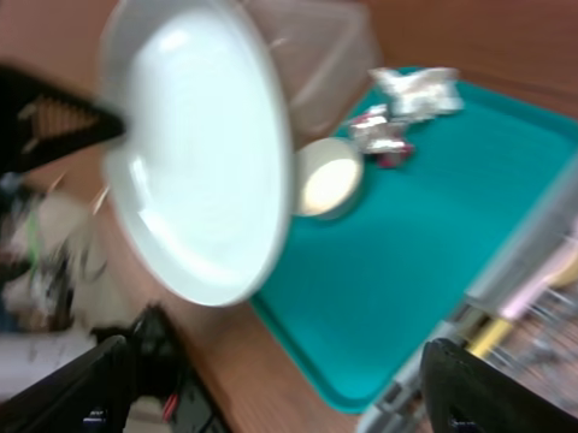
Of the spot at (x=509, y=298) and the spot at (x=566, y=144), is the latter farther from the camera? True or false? True.
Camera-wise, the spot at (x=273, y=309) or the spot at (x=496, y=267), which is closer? The spot at (x=496, y=267).
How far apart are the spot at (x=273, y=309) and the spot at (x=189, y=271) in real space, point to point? 299 mm.
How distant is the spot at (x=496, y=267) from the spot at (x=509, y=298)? 54 mm.
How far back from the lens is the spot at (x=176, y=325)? 647 mm.
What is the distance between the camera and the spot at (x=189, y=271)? 271 mm.
